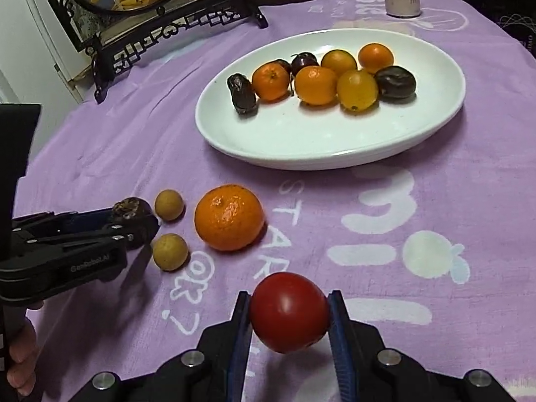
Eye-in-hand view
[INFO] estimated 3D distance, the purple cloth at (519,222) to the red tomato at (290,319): 16.3 centimetres
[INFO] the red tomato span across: 2.9 centimetres
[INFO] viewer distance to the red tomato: 9.9 centimetres
